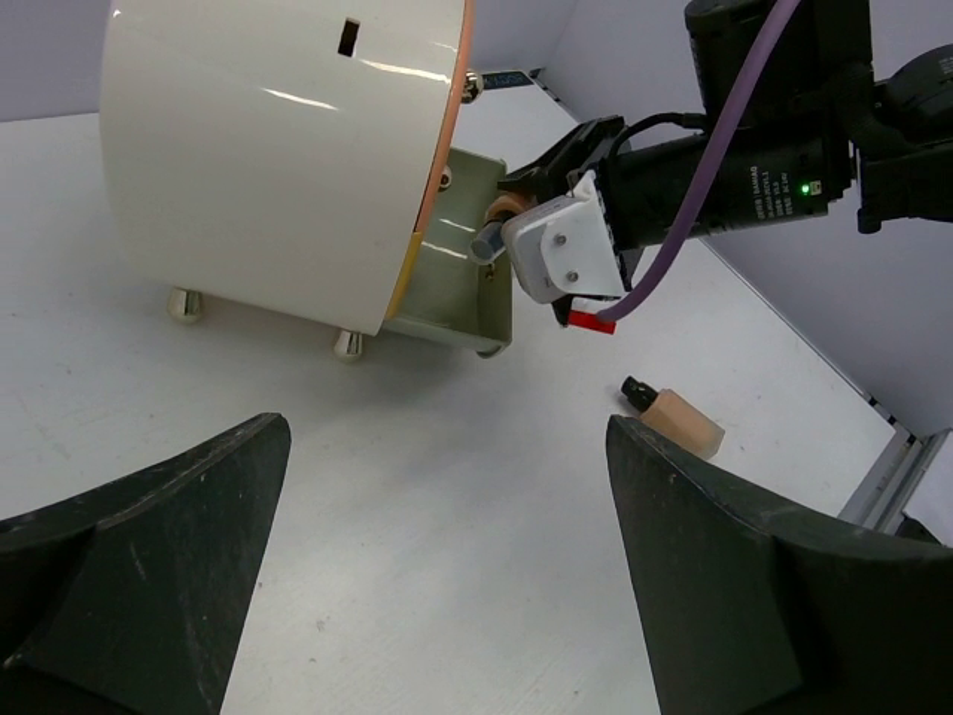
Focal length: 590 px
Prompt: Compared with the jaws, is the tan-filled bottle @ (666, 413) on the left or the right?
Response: The answer is right.

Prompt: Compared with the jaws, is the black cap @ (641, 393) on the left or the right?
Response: The answer is right.

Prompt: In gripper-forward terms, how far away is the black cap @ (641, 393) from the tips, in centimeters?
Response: That'd be 23.7 cm.

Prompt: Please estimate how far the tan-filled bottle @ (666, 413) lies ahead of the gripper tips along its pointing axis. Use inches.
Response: Something like 8.5 in.

